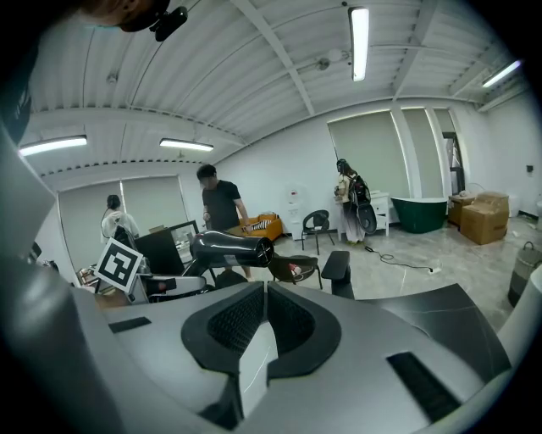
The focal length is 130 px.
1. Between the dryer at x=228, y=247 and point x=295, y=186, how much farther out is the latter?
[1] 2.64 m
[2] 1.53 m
1
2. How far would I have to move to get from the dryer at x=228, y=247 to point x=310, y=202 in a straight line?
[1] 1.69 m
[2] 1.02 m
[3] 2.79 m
3
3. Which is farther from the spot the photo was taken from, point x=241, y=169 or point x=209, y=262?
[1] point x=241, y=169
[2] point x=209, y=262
1
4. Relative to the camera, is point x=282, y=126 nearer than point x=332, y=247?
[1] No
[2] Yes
1
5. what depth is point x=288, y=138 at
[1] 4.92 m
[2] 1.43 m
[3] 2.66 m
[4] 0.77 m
3
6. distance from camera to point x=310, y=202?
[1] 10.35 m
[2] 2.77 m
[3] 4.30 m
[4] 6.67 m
2
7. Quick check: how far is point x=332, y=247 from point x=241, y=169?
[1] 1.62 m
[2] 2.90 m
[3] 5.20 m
2
